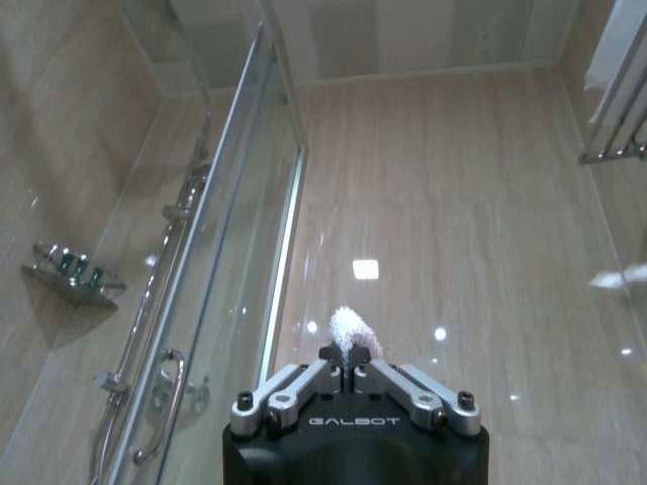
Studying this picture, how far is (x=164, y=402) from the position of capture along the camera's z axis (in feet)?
2.079

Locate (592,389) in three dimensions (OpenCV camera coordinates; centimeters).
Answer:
(73.1, 29.5, 89.8)

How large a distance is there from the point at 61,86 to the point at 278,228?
0.943m

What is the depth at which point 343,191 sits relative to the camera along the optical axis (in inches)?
51.65

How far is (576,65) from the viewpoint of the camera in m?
1.282

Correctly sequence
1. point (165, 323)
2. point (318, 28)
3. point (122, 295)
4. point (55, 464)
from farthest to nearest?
point (318, 28) > point (122, 295) > point (55, 464) > point (165, 323)

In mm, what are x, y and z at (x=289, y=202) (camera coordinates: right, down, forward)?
(-148, -130, 1272)

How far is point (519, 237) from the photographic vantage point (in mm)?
1120

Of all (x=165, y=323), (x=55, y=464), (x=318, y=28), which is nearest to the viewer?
(x=165, y=323)

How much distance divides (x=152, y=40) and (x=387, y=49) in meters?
0.979

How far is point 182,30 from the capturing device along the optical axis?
1288mm

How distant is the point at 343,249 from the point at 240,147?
0.479 meters

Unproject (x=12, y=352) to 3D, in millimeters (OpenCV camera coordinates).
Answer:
(-1057, 264, 1091)

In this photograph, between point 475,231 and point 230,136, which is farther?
point 475,231

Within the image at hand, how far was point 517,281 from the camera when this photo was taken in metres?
1.058

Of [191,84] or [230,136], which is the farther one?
[191,84]

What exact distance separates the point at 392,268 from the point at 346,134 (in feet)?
1.761

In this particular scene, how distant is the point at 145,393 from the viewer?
22.57 inches

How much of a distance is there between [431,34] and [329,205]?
72.0 centimetres

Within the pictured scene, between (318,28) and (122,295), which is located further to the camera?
(318,28)

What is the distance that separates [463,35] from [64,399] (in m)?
1.854

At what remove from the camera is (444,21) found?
136.6 centimetres

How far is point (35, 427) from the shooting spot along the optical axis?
42.88 inches
